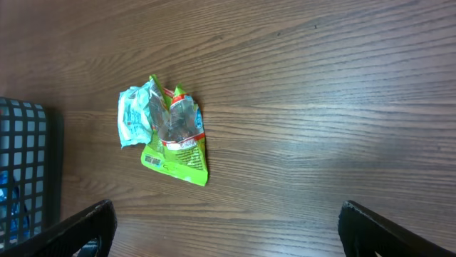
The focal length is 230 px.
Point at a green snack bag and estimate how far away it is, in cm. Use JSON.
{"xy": [173, 155], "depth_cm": 38.2}
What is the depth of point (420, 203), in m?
0.267
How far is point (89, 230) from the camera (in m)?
0.077
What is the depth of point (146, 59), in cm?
46.8
